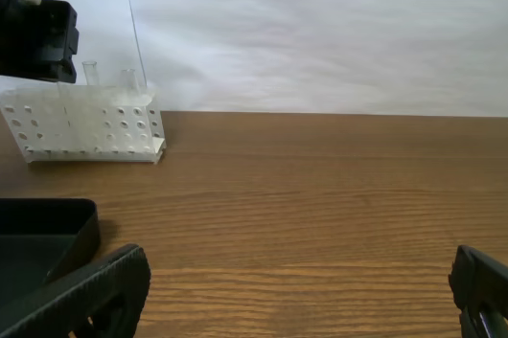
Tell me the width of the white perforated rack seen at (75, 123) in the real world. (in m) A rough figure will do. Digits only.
0.10
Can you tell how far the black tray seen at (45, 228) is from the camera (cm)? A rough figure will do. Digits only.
31
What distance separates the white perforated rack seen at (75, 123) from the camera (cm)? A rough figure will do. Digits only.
41
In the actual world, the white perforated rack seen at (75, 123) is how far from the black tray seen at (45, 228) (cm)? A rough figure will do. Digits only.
16
